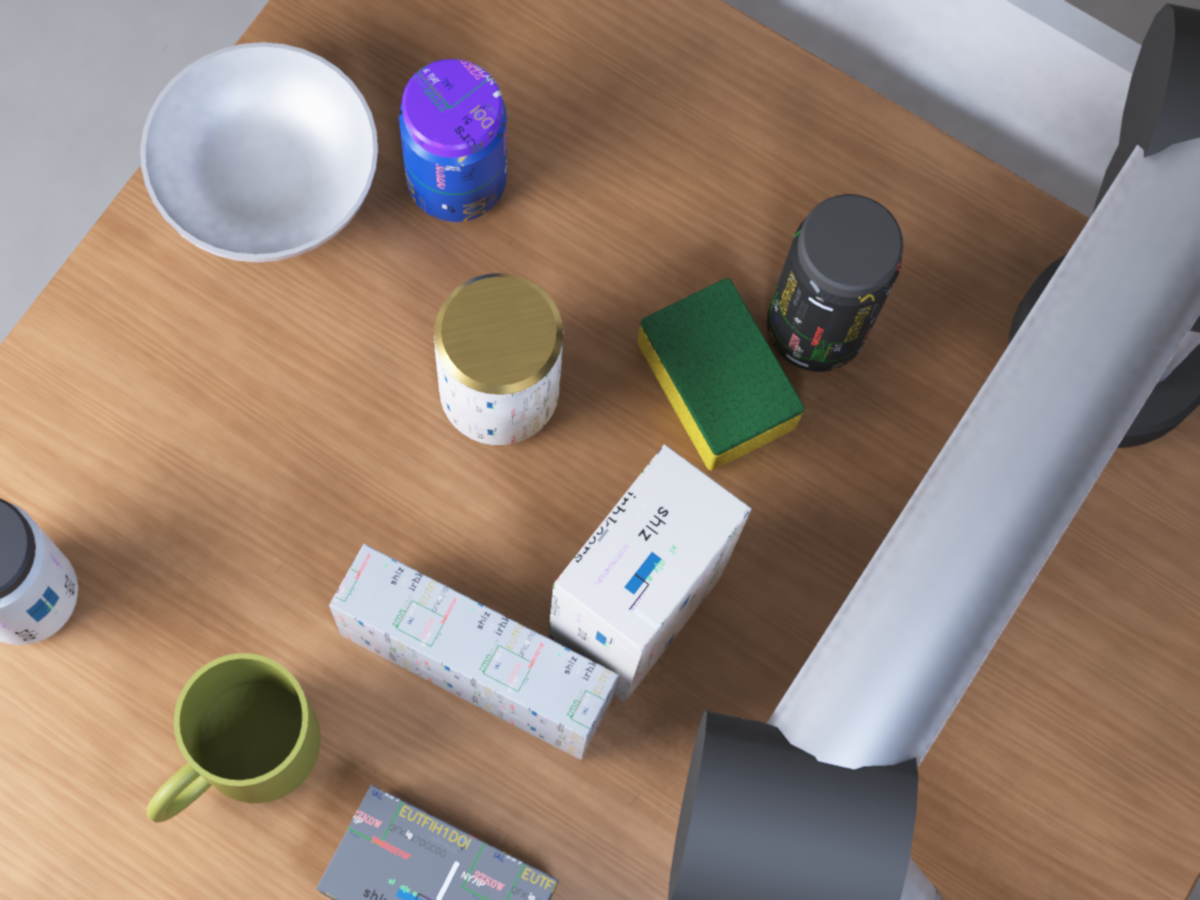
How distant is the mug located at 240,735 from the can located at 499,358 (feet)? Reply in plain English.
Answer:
It's about 0.9 ft.
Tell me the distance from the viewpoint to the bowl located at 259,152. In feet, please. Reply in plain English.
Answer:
That's 4.3 ft.
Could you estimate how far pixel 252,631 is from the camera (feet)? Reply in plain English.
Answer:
Pixel 252,631 sits about 4.1 ft away.
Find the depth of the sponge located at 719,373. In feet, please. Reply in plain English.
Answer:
Close to 4.1 ft.
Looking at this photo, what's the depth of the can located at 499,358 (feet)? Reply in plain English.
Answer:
The camera is 3.9 ft from the can located at 499,358.
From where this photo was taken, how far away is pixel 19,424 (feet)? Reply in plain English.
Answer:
Estimated at 4.2 ft.
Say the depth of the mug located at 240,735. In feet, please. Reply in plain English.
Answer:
Looks like 4.0 ft.
